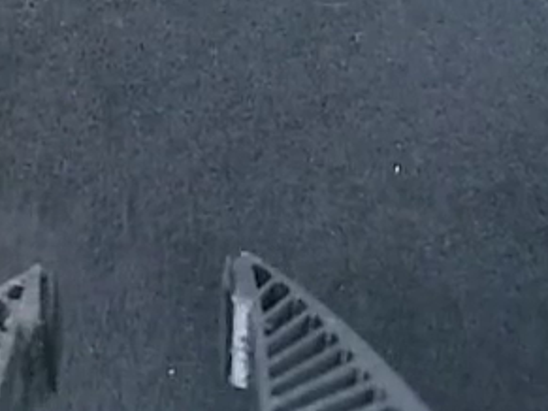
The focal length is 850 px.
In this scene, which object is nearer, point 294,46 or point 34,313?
point 34,313

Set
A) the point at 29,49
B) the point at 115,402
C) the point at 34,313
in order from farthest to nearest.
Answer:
the point at 29,49 > the point at 115,402 > the point at 34,313

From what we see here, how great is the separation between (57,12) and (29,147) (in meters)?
0.04

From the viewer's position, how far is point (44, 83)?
0.694 feet

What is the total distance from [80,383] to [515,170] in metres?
0.12

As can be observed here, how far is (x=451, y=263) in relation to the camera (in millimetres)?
214

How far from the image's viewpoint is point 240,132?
21.8 centimetres

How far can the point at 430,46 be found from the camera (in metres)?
0.24

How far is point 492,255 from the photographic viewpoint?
0.713 ft

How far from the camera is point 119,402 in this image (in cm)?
18.2

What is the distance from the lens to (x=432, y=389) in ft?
0.65

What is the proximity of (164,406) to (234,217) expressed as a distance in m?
0.05

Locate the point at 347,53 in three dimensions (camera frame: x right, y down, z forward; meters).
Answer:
(0.020, -0.041, 0.236)

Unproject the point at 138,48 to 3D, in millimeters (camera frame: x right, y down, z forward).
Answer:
(-36, -42, 222)

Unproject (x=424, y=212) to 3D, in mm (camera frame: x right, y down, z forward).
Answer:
(36, 2, 219)

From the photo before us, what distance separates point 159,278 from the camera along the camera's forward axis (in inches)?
7.71

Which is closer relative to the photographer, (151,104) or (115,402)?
(115,402)

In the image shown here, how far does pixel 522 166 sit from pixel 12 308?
0.15 meters

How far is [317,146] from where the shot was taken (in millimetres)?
221

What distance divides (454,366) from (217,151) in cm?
7.4

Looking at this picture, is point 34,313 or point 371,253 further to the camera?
point 371,253

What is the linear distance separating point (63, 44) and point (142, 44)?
2.1 centimetres

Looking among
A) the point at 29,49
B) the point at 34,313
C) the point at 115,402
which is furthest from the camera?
the point at 29,49
